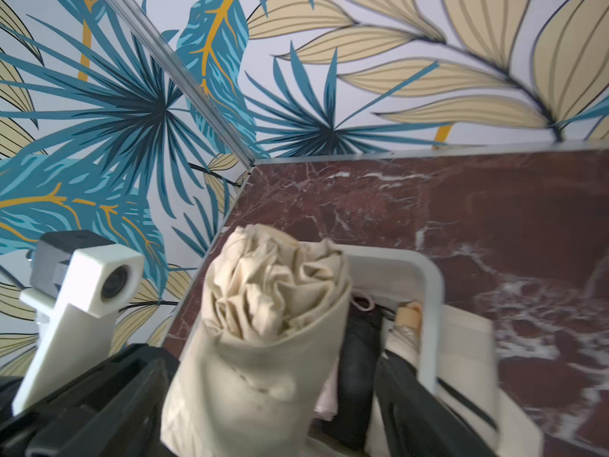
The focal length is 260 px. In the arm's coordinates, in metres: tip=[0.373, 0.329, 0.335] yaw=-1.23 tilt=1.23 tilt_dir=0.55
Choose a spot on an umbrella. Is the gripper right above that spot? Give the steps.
Umbrella: at (269, 336)
Spot straight below the gripper: (273, 371)
Error right in the picture ≈ 0.006 m
Error up in the picture ≈ 0.006 m
Picture right, in the arm's axes = (cos(yaw), sin(yaw)) = (cos(-1.23), sin(-1.23)) = (0.334, -0.942)
Picture up, in the arm's axes = (-sin(yaw), cos(yaw)) = (0.942, 0.334)
Move = error right × picture right + error up × picture up = 0.006 × (0.334, -0.942) + 0.006 × (0.942, 0.334) = (0.008, -0.004) m
Target = tip + move = (0.373, 0.329) + (0.008, -0.004) = (0.381, 0.325) m
Length of the move = √(0.008² + (-0.004)²) = 0.009 m
Lined up (within 0.02 m)? 0.009 < 0.02, so yes
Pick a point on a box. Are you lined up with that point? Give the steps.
Box: at (427, 284)
Spot straight below the gripper: (273, 371)
Error right in the picture ≈ 0.069 m
Error up in the picture ≈ 0.093 m
Picture right, in the arm's axes = (cos(yaw), sin(yaw)) = (cos(-1.23), sin(-1.23)) = (0.334, -0.942)
Picture up, in the arm's axes = (-sin(yaw), cos(yaw)) = (0.942, 0.334)
Move = error right × picture right + error up × picture up = 0.069 × (0.334, -0.942) + 0.093 × (0.942, 0.334) = (0.111, -0.034) m
Target = tip + move = (0.373, 0.329) + (0.111, -0.034) = (0.484, 0.295) m
Length of the move = √(0.111² + (-0.034)²) = 0.116 m
Lined up (within 0.02 m)? 0.116 ≥ 0.02, so no
